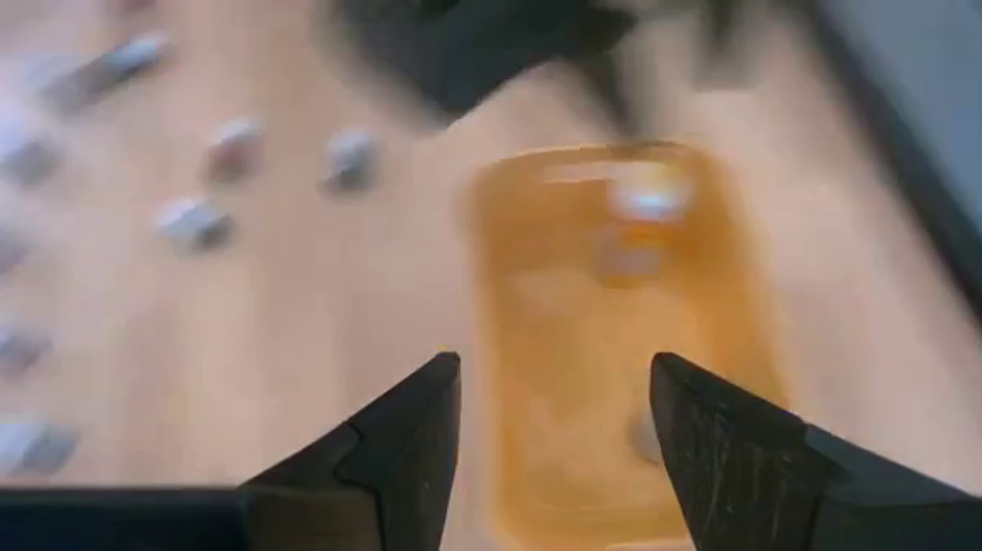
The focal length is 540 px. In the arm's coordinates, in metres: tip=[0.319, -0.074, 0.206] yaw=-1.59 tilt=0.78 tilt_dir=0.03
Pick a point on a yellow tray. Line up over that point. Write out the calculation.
Yellow tray: at (583, 502)
Going straight down, the gripper lands at: (537, 479)
Gap right in the picture ≈ 0.025 m
Gap up in the picture ≈ -0.013 m
Picture right, in the arm's axes = (cos(yaw), sin(yaw)) = (cos(-1.59), sin(-1.59)) = (-0.019, -1.000)
Picture up, in the arm's axes = (-sin(yaw), cos(yaw)) = (1.000, -0.019)
Move = gap right × picture right + gap up × picture up = 0.025 × (-0.019, -1.000) + (-0.013) × (1.000, -0.019) = (-0.013, -0.025) m
Target = tip + move = (0.319, -0.074) + (-0.013, -0.025) = (0.306, -0.099) m
Distance to move = √((-0.013)² + (-0.025)²) = 0.028 m
Lined up before moving (within 0.02 m)? 0.028 ≥ 0.02, so no
